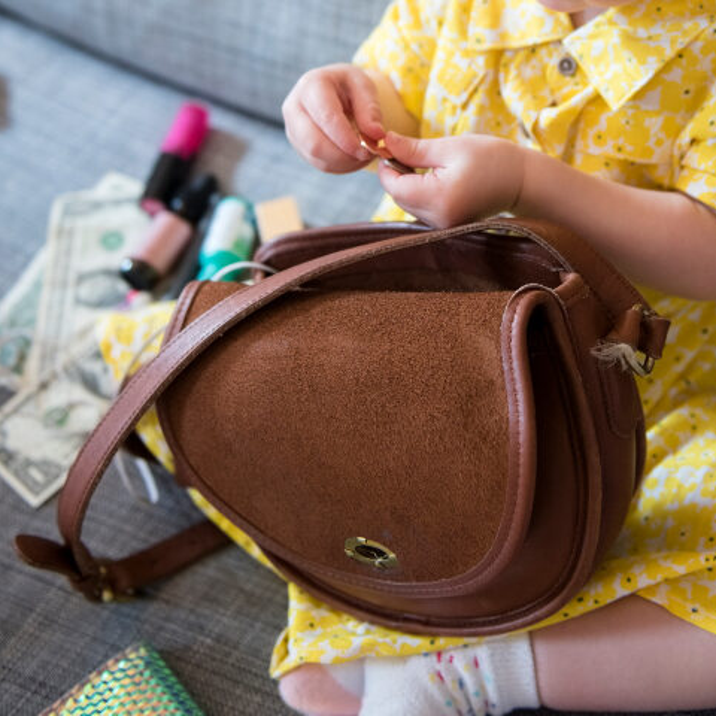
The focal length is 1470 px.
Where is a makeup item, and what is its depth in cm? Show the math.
Position in the image: (169, 234)
Edges: (132, 285), (211, 175)
Span in pixels = sqrt((211 - 132)^2 + (285 - 175)^2) = 135 px
Real span: about 7.9 cm
Distance from the camera = focal length * real span / span in pixels = 1470 * 7.9 / 135 = 86.0 cm
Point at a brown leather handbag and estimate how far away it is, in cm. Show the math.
Position in the image: (397, 421)
Edges: (17, 537), (661, 349)
Span in pixels = sqrt((661 - 17)^2 + (537 - 349)^2) = 671 px
Real span: about 28.9 cm
Distance from the camera = focal length * real span / span in pixels = 1470 * 28.9 / 671 = 63.3 cm
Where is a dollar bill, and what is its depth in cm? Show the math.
Position in the image: (84, 267)
Edges: (35, 381), (120, 176)
Span in pixels = sqrt((120 - 35)^2 + (381 - 176)^2) = 222 px
Real span: about 13.0 cm
Distance from the camera = focal length * real span / span in pixels = 1470 * 13.0 / 222 = 86.1 cm
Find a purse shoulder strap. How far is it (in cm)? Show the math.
Position in the image: (190, 349)
Edges: (15, 542), (557, 228)
Span in pixels = sqrt((557 - 15)^2 + (542 - 228)^2) = 626 px
Real span: about 28.4 cm
Distance from the camera = focal length * real span / span in pixels = 1470 * 28.4 / 626 = 66.7 cm
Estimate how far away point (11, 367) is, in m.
0.82
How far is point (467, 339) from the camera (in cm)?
61.2
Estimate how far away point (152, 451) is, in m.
0.76
